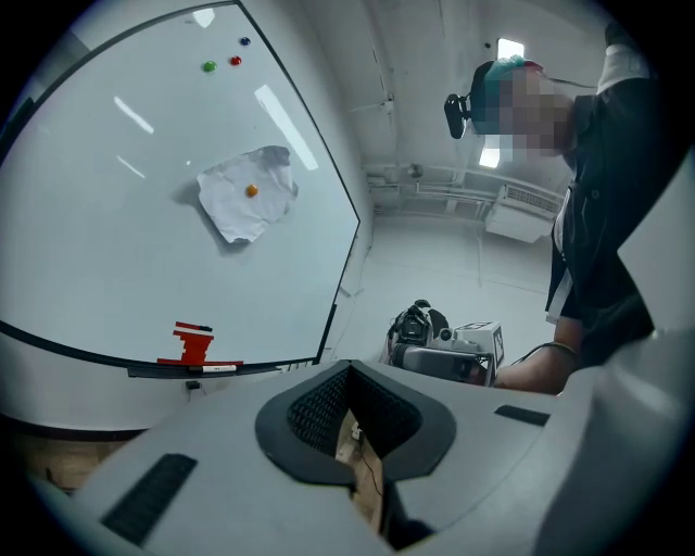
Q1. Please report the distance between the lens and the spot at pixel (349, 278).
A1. around 7.4ft

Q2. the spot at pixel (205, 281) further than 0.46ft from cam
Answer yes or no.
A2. yes

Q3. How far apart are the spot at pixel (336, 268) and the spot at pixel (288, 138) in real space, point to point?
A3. around 2.1ft

